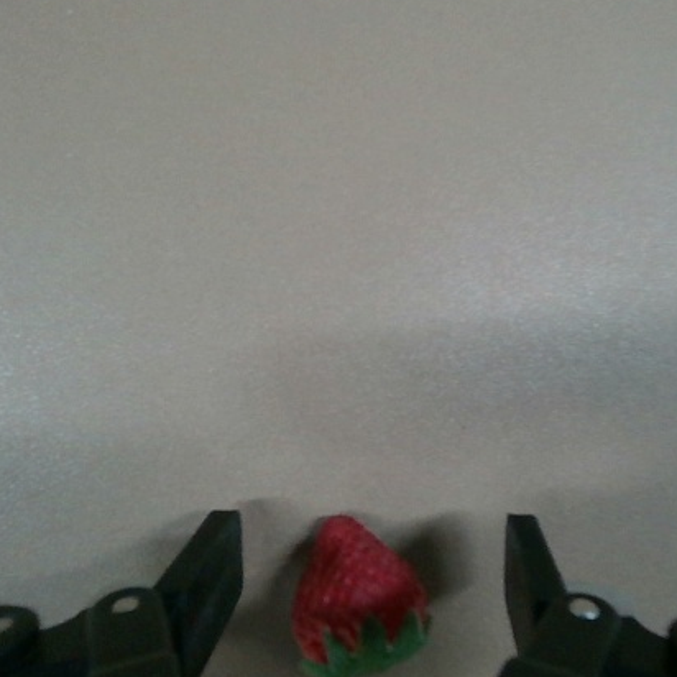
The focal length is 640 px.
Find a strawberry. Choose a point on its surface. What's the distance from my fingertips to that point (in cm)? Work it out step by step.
Where the fingertips would meet: pixel (372, 565), depth: about 16.4 cm
Strawberry: pixel (359, 617), depth: about 13.7 cm
Forward = object depth - fingertip depth = 13.7 - 16.4 = -2.7 cm
Right of the fingertips: about -0.1 cm
Down from the fingertips: about 0.1 cm
Total distance = sqrt(forward^2 + right^2 + down^2) = sqrt((-2.7)^2 + (-0.1)^2 + 0.1^2) = 2.7 cm
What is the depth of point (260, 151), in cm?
17.0
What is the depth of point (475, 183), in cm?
18.2
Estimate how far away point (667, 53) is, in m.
0.20
